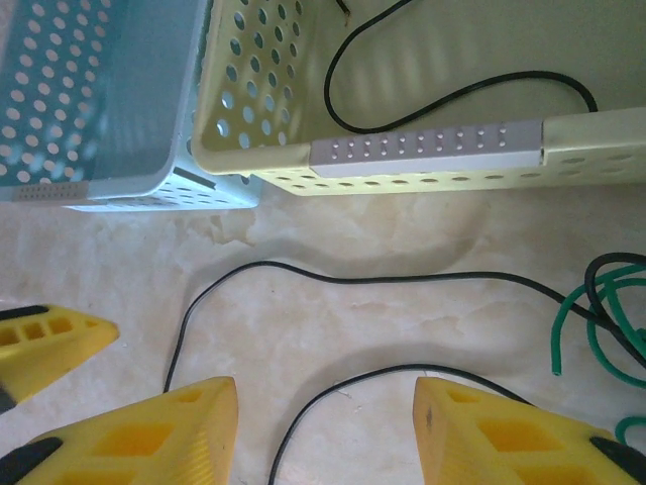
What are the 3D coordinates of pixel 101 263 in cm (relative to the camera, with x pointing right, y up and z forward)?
(-18.6, -1.4, 33.1)

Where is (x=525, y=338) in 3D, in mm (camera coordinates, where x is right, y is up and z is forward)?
(93, -42, 182)

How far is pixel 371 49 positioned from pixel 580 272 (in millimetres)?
173

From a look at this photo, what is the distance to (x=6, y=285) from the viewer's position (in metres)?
0.39

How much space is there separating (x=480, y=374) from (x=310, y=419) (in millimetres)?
96

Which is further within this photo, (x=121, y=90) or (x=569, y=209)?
(x=121, y=90)

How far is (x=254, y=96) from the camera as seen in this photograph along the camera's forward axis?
0.709 ft

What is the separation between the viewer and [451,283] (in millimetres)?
201

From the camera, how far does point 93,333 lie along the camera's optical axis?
21.6 centimetres

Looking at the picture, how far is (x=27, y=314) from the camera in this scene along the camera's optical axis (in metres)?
0.20

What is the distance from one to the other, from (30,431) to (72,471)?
0.37 meters

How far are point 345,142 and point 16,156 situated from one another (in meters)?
0.29

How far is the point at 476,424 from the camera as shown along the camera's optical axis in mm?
69

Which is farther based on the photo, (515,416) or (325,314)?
(325,314)

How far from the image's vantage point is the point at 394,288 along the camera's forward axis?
21.5 cm

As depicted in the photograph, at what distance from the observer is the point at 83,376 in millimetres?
316

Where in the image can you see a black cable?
[374, 373]
